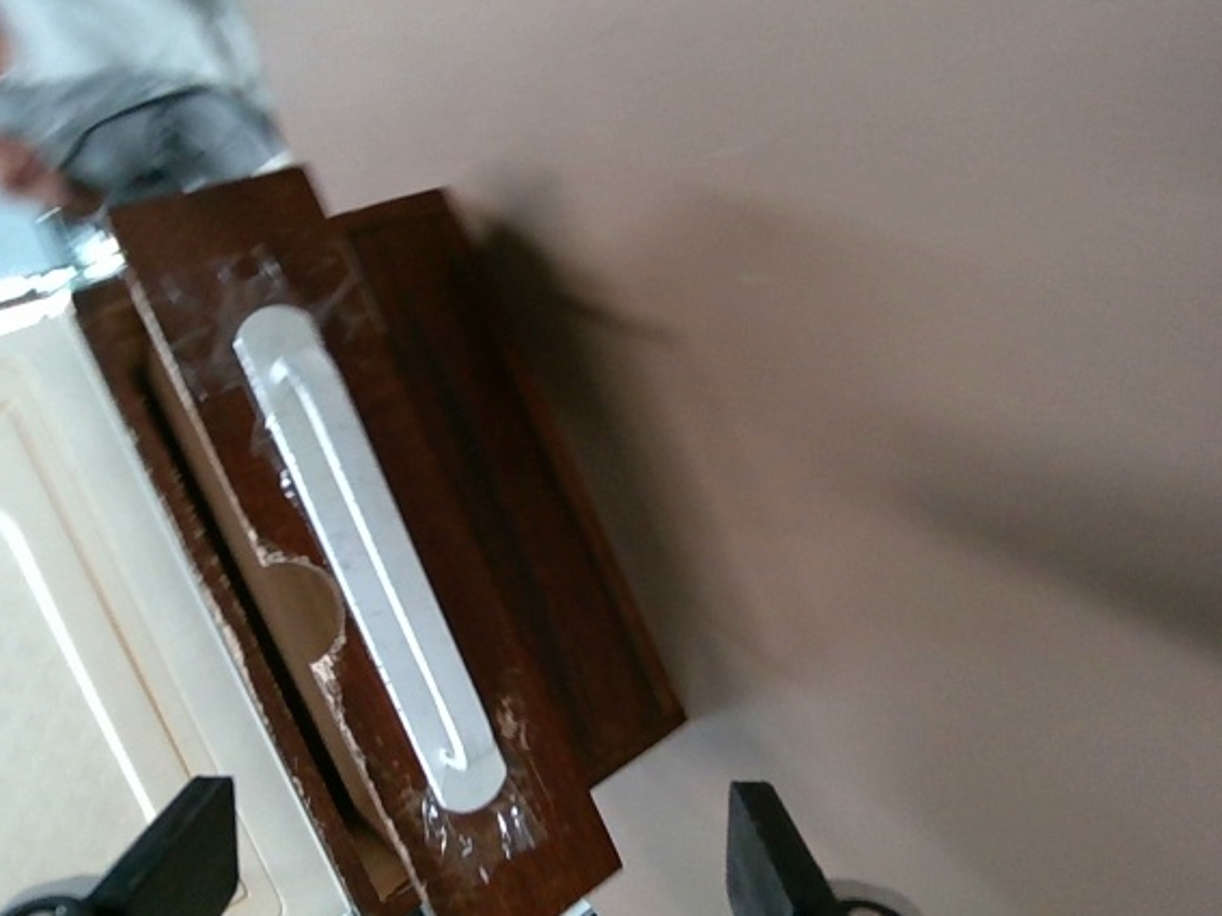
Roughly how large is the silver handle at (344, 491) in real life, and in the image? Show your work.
Actual size ≈ 22.3 cm
Endpoints: (263, 310), (486, 805)
Apparent size = sqrt((486 - 263)^2 + (805 - 310)^2) = 543 px
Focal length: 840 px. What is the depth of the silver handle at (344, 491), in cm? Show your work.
Depth = focal length * actual size / apparent size = 840 * 22.3 / 543 = 34.5 cm
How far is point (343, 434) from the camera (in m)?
0.316
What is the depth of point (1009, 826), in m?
0.320
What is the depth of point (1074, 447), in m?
0.234
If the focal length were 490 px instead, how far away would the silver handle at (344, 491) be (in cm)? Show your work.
Depth = focal length * actual size / apparent size = 490 * 22.3 / 543 = 20.1 cm
